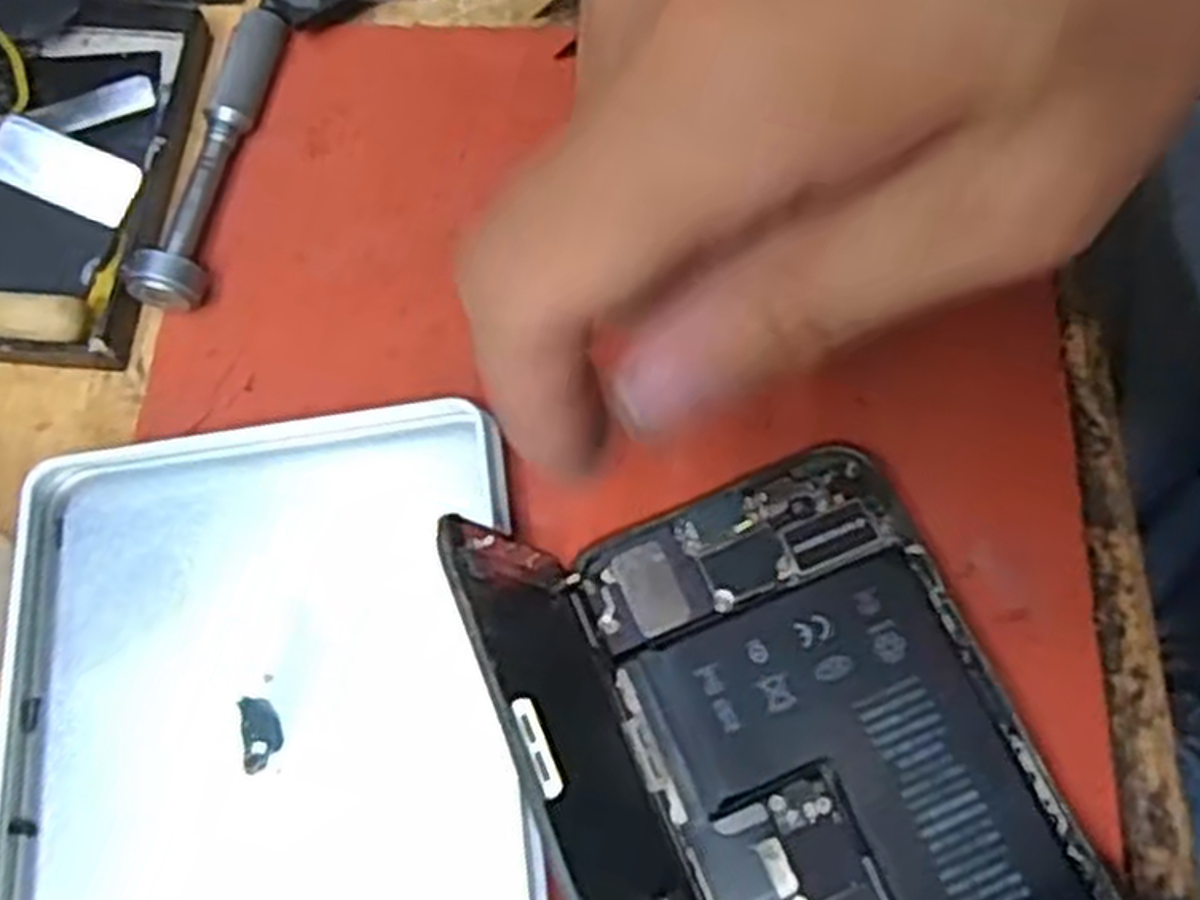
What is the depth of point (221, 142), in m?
0.277
